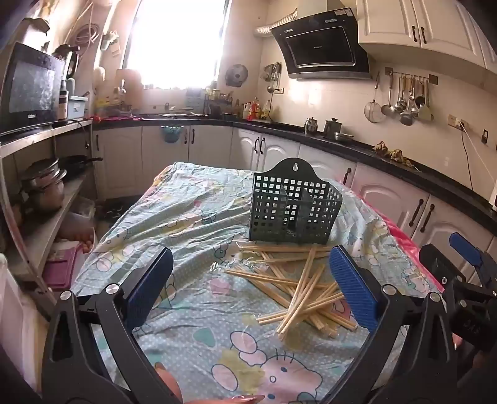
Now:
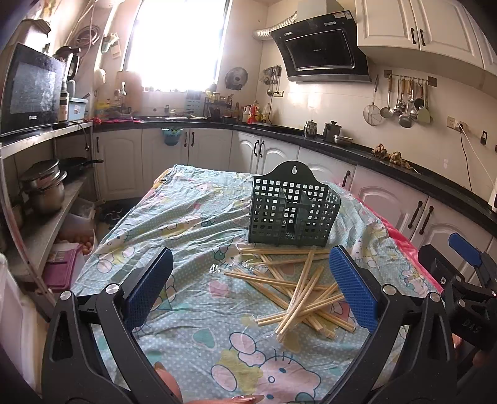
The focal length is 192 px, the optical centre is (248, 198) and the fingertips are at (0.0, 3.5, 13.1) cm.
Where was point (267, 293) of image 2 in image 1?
[268, 291]
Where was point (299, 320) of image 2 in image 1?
[301, 319]
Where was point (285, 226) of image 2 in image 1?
[286, 223]
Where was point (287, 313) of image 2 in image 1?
[288, 311]
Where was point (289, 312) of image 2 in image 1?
[290, 311]
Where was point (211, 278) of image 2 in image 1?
[211, 276]
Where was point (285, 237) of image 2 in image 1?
[286, 234]
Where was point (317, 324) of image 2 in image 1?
[319, 323]
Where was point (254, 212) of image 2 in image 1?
[255, 209]
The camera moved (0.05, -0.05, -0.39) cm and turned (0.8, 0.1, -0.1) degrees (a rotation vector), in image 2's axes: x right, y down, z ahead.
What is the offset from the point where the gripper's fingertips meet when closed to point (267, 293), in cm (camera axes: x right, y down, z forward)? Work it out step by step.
Match in image 1: (268, 291)
Lens distortion: small
Without the rotation = (268, 291) rotated by (-0.8, -0.1, 0.1) degrees = (268, 294)
Disparity in x = 268 - 267 = 1 px, too small to triangulate
Depth ≈ 26.3 cm
Right of the camera ≈ 2.9 cm
Down from the camera ≈ 14.3 cm
From the fingertips = (right, down, depth) - fingertips = (2.9, 14.3, 26.3) - (0.0, 3.5, 13.1) = (2.9, 10.8, 13.2) cm
Would the fingertips close on that exact spot? no
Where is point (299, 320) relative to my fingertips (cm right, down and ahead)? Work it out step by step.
Match in image 1: (301, 319)
Lens distortion: too large to triangulate
Depth ≈ 20.8 cm
Right of the camera ≈ 6.7 cm
Down from the camera ≈ 16.1 cm
From the fingertips = (right, down, depth) - fingertips = (6.7, 16.1, 20.8) - (0.0, 3.5, 13.1) = (6.7, 12.6, 7.7) cm
Would the fingertips close on that exact spot? no
